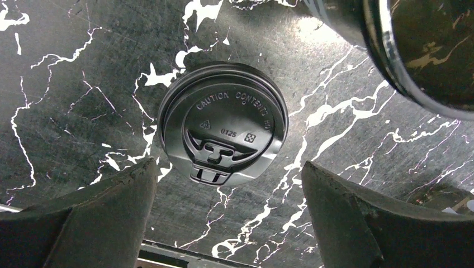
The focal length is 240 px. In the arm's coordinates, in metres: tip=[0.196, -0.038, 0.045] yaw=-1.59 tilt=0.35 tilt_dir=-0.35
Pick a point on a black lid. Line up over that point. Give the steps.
Black lid: pixel (222, 116)
Where the gripper would land: (226, 149)
Offset right in the image: about -0.001 m
Offset up in the image: about 0.025 m
Image right, in the arm's axes = (cos(yaw), sin(yaw)) = (cos(-1.59), sin(-1.59)) = (-0.019, -1.000)
Image up, in the arm's axes = (-sin(yaw), cos(yaw)) = (1.000, -0.019)
Move = offset right * image right + offset up * image up = -0.001 * (-0.019, -1.000) + 0.025 * (1.000, -0.019) = (0.025, 0.001) m
Target = tip + move = (0.196, -0.038) + (0.025, 0.001) = (0.221, -0.037) m
Length of the move = sqrt(0.025^2 + 0.001^2) = 0.025 m
Lined up before the move (within 0.02 m)? 0.025 >= 0.02, so no
